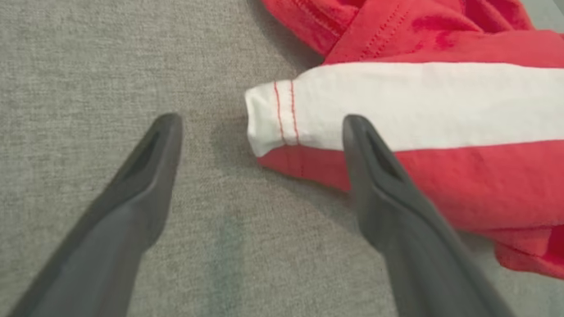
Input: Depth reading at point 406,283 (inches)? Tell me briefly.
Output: Close to 3.0 in.
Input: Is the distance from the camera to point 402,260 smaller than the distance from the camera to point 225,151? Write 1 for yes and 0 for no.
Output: 1
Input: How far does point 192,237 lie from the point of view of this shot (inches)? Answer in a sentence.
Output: The camera is 5.7 in from point 192,237.
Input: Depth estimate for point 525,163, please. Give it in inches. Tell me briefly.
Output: Estimated at 5.8 in.
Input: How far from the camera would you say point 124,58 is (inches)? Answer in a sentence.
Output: Its depth is about 6.0 in.
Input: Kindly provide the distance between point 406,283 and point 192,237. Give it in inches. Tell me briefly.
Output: ~3.5 in
